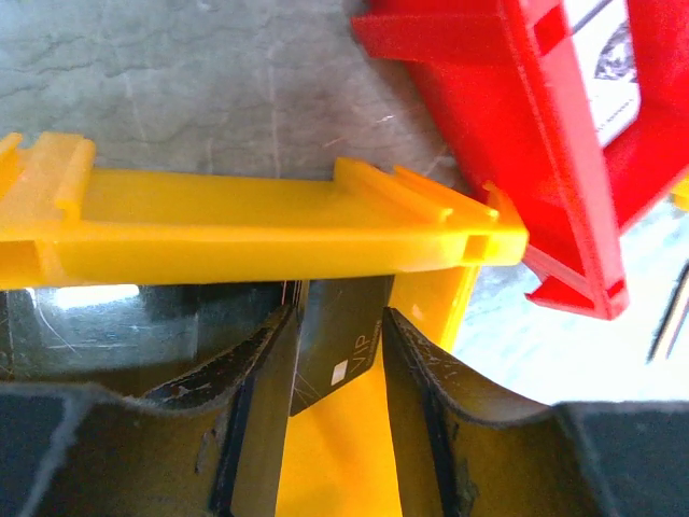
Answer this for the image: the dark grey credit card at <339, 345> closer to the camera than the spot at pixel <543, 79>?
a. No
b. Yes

a. No

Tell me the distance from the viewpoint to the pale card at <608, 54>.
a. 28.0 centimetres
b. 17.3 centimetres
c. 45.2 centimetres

b. 17.3 centimetres

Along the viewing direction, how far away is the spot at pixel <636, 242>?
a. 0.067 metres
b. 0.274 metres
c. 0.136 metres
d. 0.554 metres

b. 0.274 metres

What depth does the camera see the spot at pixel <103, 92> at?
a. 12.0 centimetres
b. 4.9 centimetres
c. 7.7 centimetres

a. 12.0 centimetres

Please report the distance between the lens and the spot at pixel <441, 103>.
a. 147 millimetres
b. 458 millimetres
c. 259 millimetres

a. 147 millimetres

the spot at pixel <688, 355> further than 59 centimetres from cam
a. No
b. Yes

a. No

